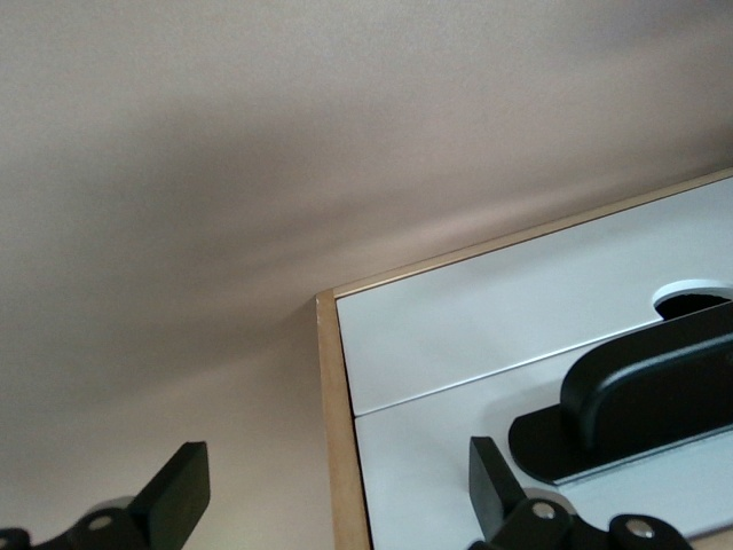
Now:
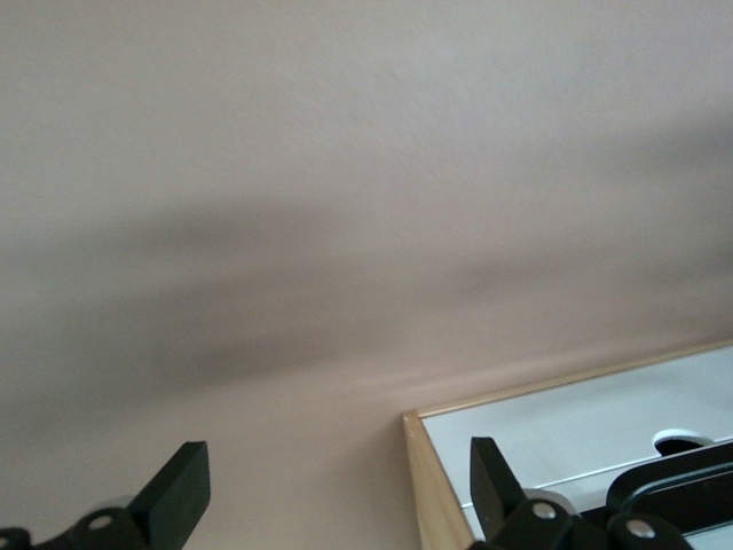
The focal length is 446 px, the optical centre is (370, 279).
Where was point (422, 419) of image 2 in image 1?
[337, 301]
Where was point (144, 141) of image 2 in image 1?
out of view
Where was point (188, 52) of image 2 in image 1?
out of view
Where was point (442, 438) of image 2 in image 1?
[355, 322]
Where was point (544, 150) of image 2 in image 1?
out of view
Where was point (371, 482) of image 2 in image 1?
[292, 383]
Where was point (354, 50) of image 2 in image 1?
out of view
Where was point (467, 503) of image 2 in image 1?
[365, 410]
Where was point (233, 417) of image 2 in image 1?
[81, 319]
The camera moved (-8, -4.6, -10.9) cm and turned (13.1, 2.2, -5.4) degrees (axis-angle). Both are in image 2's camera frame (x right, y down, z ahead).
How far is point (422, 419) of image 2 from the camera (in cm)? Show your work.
Match in image 1: (337, 301)
Lens distortion: small
Corrected for the turn = (337, 301) rotated by (-13.1, -2.2, 5.4) degrees = (311, 402)
Parallax in x = 311 - 422 = -111 px
Pixels from centre = 311 - 370 = -59 px
Depth = (focal length · move right - pixels from centre · move ahead) / parallax = (446 · (-8) - (-59) · (-10.9)) / (-111) = (-3568 - 643.1) / (-111) = -4211.1 / (-111) = 37.9 cm
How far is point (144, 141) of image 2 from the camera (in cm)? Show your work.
Match in image 1: out of view, so can't triangulate
Depth by eye ≈ 29.3 cm
